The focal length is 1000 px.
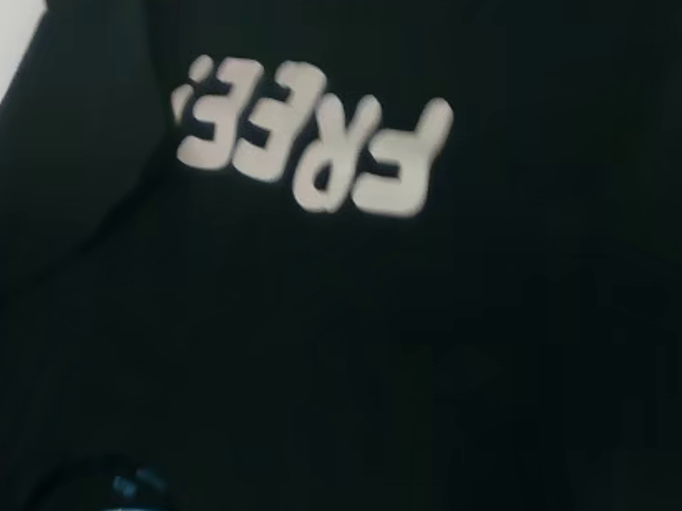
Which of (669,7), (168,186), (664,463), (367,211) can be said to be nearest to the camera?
(664,463)

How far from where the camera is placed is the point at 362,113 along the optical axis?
1.328 feet

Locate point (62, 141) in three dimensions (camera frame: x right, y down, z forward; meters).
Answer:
(-0.146, -0.060, 0.539)

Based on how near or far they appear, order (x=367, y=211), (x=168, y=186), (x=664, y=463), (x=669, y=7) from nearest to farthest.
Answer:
1. (x=664, y=463)
2. (x=669, y=7)
3. (x=367, y=211)
4. (x=168, y=186)

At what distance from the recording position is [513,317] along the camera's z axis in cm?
32.7

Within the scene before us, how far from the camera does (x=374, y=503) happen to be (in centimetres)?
34.1

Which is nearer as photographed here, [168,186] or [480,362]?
[480,362]

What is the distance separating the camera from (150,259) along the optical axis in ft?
1.519

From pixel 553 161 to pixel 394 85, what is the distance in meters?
0.089

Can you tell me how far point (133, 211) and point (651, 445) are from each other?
0.924 feet

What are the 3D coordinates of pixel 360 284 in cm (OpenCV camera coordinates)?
(0.7, 1.1, 37.5)

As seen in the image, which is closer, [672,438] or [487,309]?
[672,438]

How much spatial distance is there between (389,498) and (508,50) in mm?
166

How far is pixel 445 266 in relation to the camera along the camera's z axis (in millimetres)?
352

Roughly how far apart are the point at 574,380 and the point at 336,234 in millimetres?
122

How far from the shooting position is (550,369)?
0.313m

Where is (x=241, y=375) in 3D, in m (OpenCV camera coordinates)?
(-0.039, 0.047, 0.400)

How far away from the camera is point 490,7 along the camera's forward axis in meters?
0.380

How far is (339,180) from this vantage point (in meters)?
0.400

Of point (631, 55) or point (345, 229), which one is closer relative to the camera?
point (631, 55)

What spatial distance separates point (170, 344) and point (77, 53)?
206 millimetres

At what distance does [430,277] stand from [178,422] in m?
0.128

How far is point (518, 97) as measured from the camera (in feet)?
1.167
